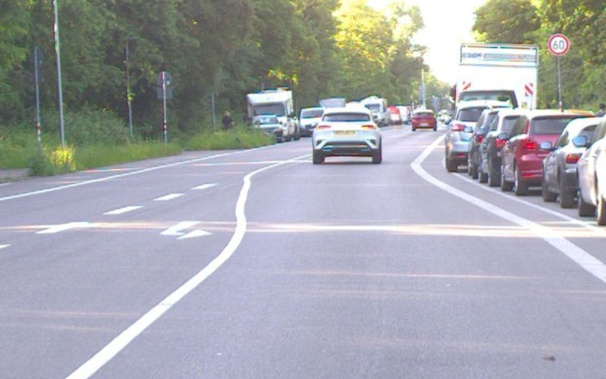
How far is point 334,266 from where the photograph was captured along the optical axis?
25242 mm

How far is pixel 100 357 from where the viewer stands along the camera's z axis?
54.2 ft

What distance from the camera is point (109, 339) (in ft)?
58.1

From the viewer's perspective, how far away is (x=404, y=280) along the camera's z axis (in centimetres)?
2347

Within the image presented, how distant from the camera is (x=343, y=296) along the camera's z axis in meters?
21.5
